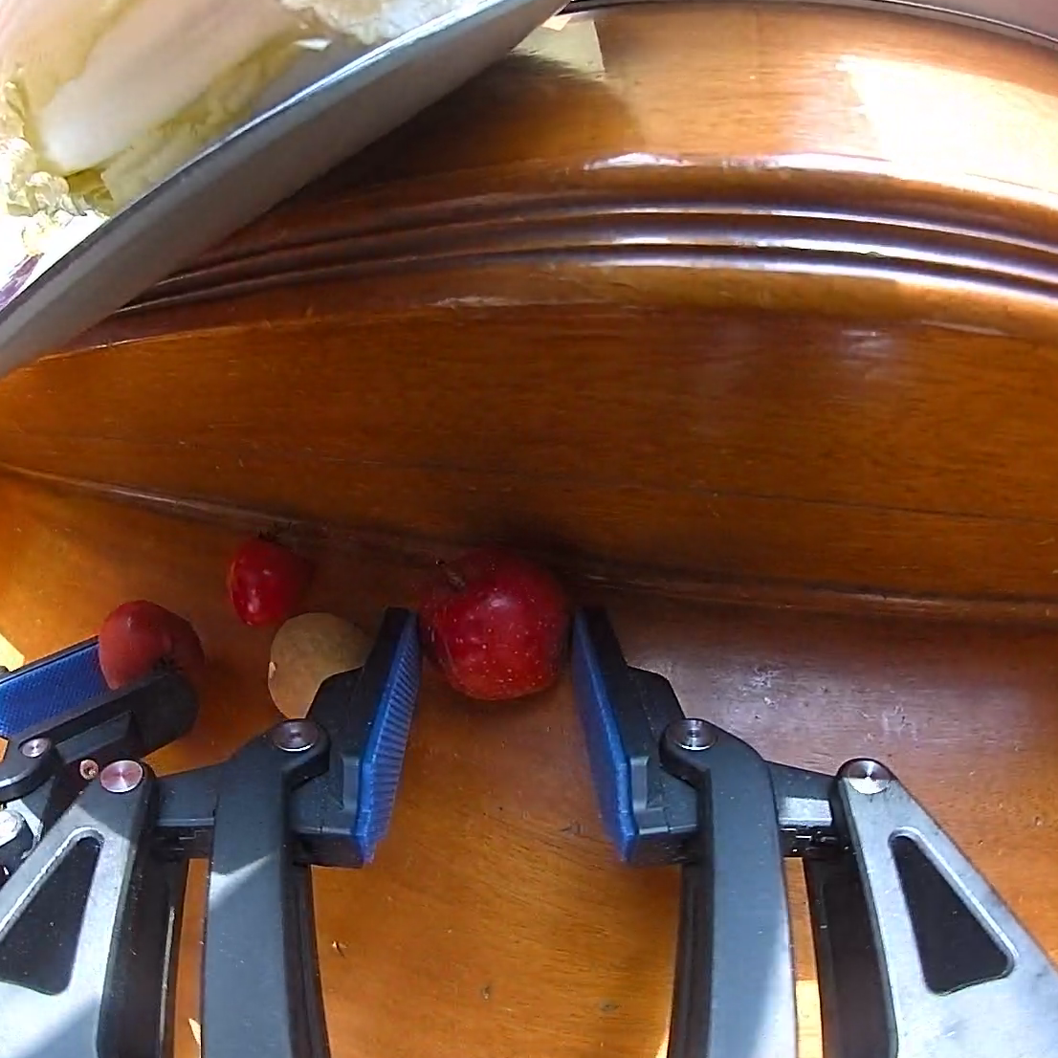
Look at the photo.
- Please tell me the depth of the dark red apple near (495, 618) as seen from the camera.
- Close to 10.8 cm.
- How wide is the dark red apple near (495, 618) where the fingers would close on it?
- It measures about 2.8 cm.
